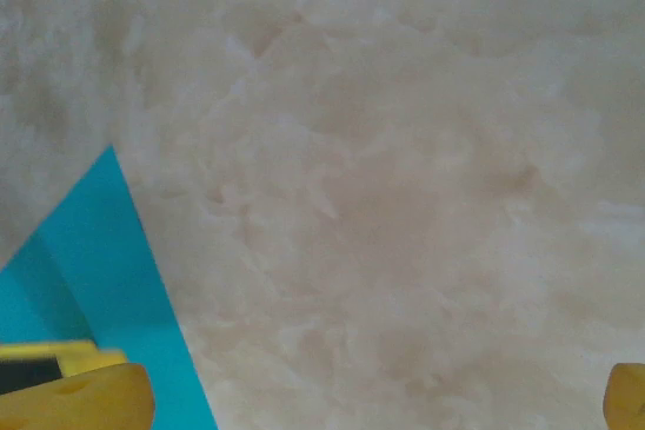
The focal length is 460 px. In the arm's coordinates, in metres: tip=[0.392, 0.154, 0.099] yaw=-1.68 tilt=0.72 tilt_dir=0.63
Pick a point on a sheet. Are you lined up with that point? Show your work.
Sheet: at (100, 278)
Going straight down, the gripper lands at: (499, 319)
Gap right in the picture ≈ -0.249 m
Gap up in the picture ≈ 0.005 m
Picture right, in the arm's axes = (cos(yaw), sin(yaw)) = (cos(-1.68), sin(-1.68)) = (-0.109, -0.994)
Picture up, in the arm's axes = (-sin(yaw), cos(yaw)) = (0.994, -0.109)
Move = gap right * picture right + gap up * picture up = -0.249 * (-0.109, -0.994) + 0.005 * (0.994, -0.109) = (0.032, 0.247) m
New position = tip + move = (0.392, 0.154) + (0.032, 0.247) = (0.424, 0.401) m
Distance to move = sqrt(0.032^2 + 0.247^2) = 0.249 m
Lined up (within 0.02 m)? 0.249 >= 0.02, so no
